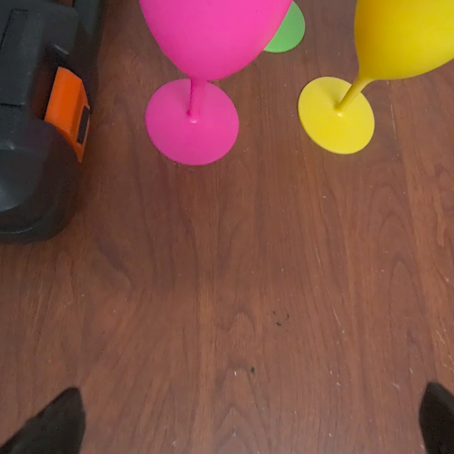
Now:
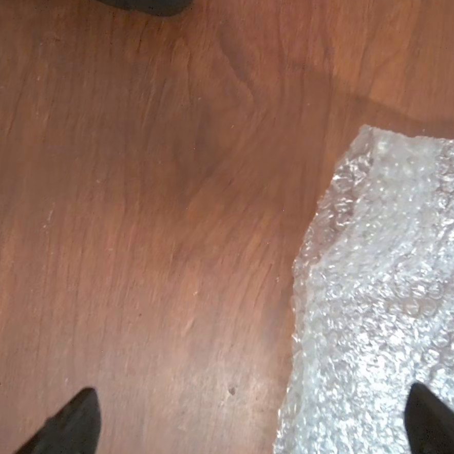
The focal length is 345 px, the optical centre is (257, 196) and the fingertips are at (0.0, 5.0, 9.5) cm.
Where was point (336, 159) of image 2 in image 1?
[212, 315]
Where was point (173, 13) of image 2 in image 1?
[51, 236]
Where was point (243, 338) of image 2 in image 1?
out of view
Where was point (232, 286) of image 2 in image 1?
out of view
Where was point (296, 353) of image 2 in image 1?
out of view
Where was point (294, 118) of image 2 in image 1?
[168, 289]
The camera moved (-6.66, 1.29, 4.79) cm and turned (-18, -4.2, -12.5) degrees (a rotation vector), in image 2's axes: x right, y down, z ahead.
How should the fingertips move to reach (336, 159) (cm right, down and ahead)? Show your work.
Same point in image 1: (212, 315)
Lens distortion: small
With the camera's turn undone = (212, 315) rotated by (18, 4.2, 12.5) degrees = (227, 194)
Shift in x = 227 - 336 = -109 px
Pixels from centre = 227 - 257 = -30 px
Depth = (focal length * move right - pixels from centre * move ahead) / shift = (345 * (-6.66) - (-30) * 4.79) / (-109) = (-2297.7 - (-143.7)) / (-109) = -2154 / (-109) = 19.8 cm
Right of the camera = (x - centre x) * depth / focal length = (336 - 257) * 19.8 / 345 = 4.5 cm
Down from the camera = (y - centre y) * depth / focal length = (159 - 196) * 19.8 / 345 = -2.1 cm
From the fingertips = (right, down, depth) - fingertips = (4.5, -2.1, 19.8) - (0.0, 5.0, 9.5) = (4.5, -7.1, 10.3) cm
Would the fingertips close on that exact spot? no
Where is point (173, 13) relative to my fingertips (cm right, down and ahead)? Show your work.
Same point in image 1: (51, 236)
Lens distortion: small
With the camera's turn undone = (51, 236) rotated by (18, 4.2, 12.5) degrees = (86, 85)
Shift in x = 86 - 173 = -87 px
Pixels from centre = 86 - 257 = -171 px
Depth = (focal length * move right - pixels from centre * move ahead) / shift = (345 * (-6.66) - (-171) * 4.79) / (-87) = (-2297.7 - (-819.09)) / (-87) = -1478.61 / (-87) = 17.0 cm
Right of the camera ~ -4.2 cm
Down from the camera ~ -8.5 cm
From the fingertips = (right, down, depth) - fingertips = (-4.2, -8.5, 17.0) - (0.0, 5.0, 9.5) = (-4.2, -13.5, 7.5) cm
Would the fingertips close on that exact spot? no
